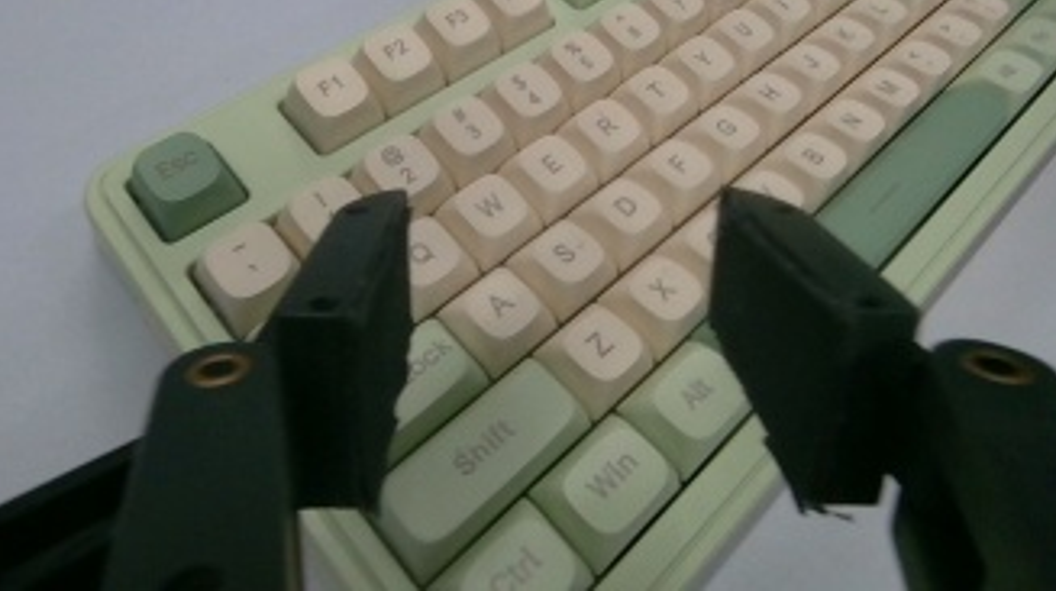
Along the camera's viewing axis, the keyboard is 7.9 inches out.
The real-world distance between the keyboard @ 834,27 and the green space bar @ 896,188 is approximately 2.3 inches.
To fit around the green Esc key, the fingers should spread 0.8 inches.
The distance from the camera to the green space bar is 6.5 inches.
